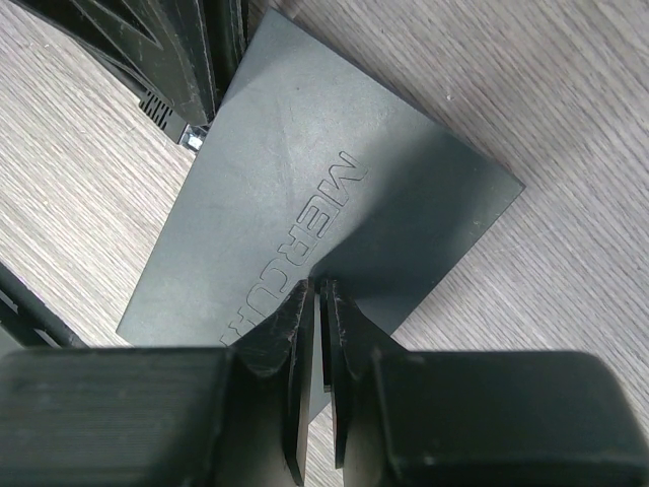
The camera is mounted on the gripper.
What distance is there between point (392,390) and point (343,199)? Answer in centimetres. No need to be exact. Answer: approx. 11 cm
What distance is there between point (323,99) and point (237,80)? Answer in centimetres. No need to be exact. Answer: approx. 3 cm
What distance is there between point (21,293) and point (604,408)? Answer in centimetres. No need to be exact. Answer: approx. 30 cm
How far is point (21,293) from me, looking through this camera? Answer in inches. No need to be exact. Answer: approx. 9 in
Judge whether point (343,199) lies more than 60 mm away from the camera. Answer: yes
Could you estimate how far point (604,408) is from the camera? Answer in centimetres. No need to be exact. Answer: approx. 3 cm
